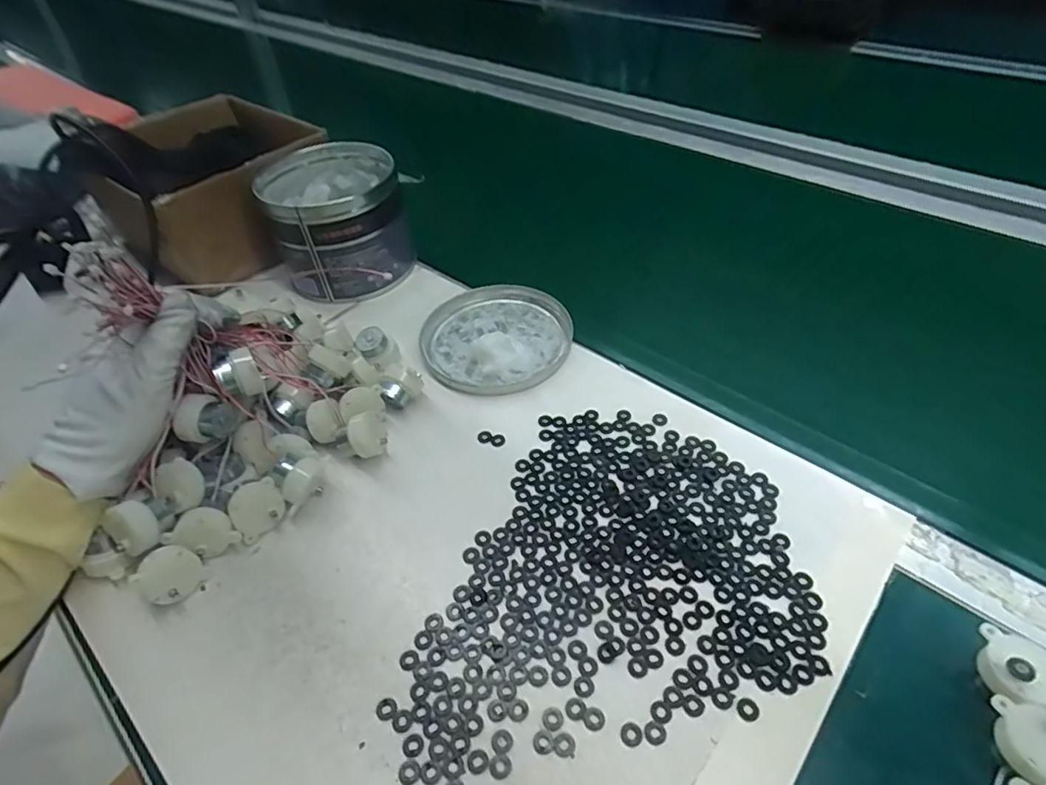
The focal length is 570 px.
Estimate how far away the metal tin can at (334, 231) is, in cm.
56.7
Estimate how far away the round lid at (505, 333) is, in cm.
49.8
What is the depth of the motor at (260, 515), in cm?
37.9
